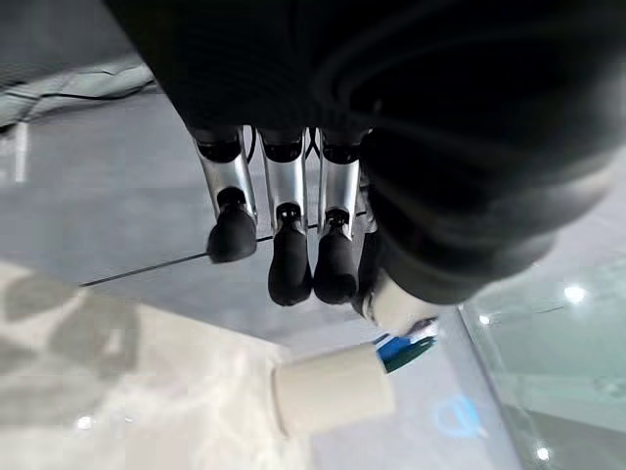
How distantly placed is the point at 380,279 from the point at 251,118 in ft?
0.216

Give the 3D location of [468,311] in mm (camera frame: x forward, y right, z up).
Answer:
(569, 273, -111)

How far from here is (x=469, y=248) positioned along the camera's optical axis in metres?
0.069

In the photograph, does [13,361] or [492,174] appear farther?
[13,361]

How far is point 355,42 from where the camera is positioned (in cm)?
5.1

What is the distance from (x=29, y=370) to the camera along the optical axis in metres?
0.090

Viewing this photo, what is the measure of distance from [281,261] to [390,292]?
0.054 metres

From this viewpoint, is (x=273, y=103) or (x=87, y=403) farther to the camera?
(x=87, y=403)

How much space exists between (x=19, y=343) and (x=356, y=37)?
12.1 centimetres

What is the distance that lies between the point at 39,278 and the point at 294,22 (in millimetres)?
113

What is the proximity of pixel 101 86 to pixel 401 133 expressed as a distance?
2.909ft

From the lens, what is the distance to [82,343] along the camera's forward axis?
0.102 metres

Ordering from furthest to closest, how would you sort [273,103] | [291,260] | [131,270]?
[131,270]
[291,260]
[273,103]

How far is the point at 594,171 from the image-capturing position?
0.170ft

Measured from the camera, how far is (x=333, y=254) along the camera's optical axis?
13.8 cm

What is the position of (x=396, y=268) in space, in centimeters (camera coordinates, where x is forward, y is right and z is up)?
(9.2, 2.3, -0.5)

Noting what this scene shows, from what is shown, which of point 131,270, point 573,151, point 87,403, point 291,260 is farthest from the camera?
point 131,270

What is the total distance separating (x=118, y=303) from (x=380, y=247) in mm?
105

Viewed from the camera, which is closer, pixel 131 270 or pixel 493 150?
pixel 493 150

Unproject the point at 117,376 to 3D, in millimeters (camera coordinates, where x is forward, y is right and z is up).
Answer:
(111, -73, -45)

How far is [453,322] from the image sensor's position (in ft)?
1.872

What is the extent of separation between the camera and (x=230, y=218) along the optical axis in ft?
0.438

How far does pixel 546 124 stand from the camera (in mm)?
48
